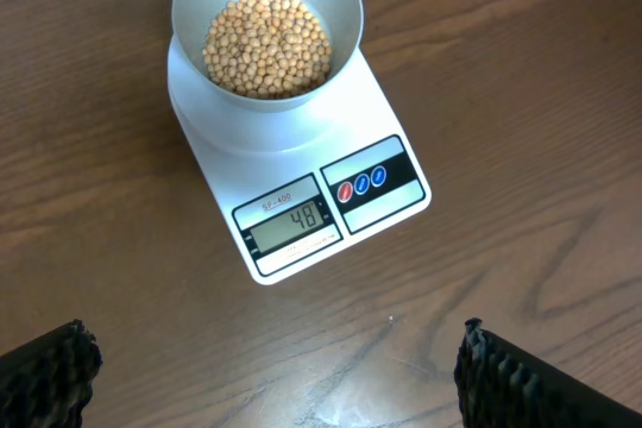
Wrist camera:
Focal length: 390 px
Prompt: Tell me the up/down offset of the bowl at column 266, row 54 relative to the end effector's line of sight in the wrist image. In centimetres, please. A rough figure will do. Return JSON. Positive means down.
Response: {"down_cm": -5}

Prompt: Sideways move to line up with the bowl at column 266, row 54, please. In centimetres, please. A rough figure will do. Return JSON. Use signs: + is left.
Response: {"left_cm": 1}

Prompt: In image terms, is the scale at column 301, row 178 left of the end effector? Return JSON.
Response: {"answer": false}

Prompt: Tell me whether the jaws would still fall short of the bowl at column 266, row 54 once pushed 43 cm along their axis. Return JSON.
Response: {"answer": false}

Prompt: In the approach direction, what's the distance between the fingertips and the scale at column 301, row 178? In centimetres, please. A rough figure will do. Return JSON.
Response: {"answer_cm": 20}

